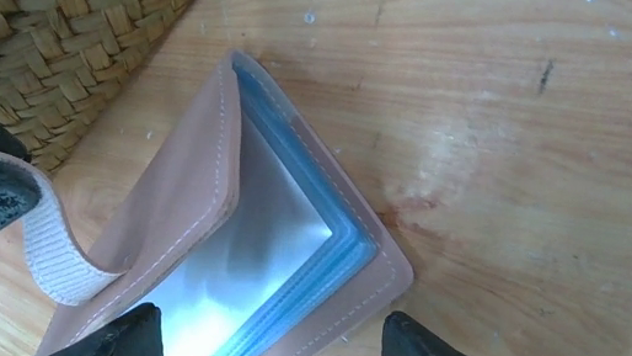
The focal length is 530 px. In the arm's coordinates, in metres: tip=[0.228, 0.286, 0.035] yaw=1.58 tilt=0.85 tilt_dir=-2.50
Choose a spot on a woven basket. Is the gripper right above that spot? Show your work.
Woven basket: at (5, 41)
Where the gripper would land: (282, 311)
Error right in the picture ≈ -0.060 m
Error up in the picture ≈ 0.076 m
Picture right, in the arm's axes = (cos(yaw), sin(yaw)) = (cos(1.58), sin(1.58)) = (-0.009, 1.000)
Picture up, in the arm's axes = (-sin(yaw), cos(yaw)) = (-1.000, -0.009)
Move = error right × picture right + error up × picture up = -0.060 × (-0.009, 1.000) + 0.076 × (-1.000, -0.009) = (-0.075, -0.061) m
New position = tip + move = (0.228, 0.286) + (-0.075, -0.061) = (0.153, 0.225) m
Length of the move = √((-0.075)² + (-0.061)²) = 0.097 m
Lined up (within 0.02 m)? 0.097 ≥ 0.02, so no
